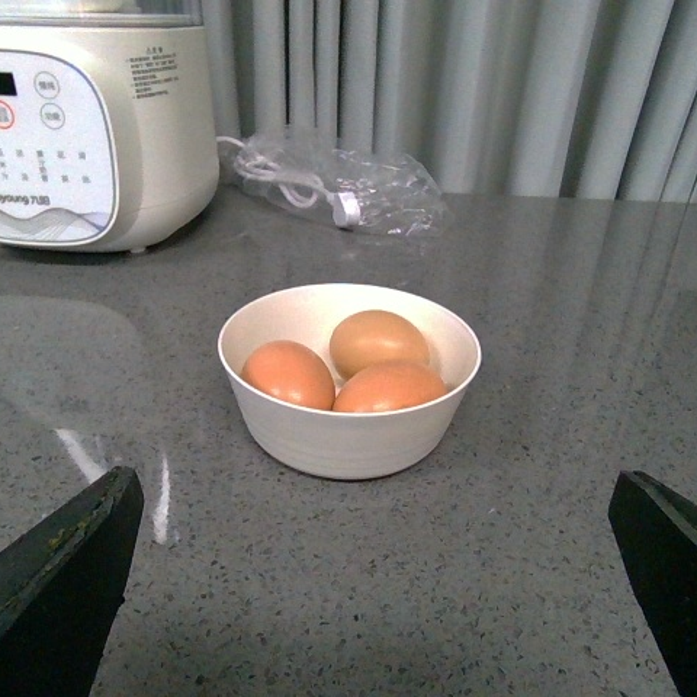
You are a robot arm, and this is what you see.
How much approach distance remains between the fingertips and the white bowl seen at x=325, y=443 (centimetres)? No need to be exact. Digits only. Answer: 11
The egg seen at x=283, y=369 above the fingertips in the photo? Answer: yep
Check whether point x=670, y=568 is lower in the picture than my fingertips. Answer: yep
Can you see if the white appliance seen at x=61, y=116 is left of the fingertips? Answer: yep
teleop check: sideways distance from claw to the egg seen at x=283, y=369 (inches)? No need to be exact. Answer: left 1
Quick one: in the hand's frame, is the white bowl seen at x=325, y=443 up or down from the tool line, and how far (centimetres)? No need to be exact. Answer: down 8
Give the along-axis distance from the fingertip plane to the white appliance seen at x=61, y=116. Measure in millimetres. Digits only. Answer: 342
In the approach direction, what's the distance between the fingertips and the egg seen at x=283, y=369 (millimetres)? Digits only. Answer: 143
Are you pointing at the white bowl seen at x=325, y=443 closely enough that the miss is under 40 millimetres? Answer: nope
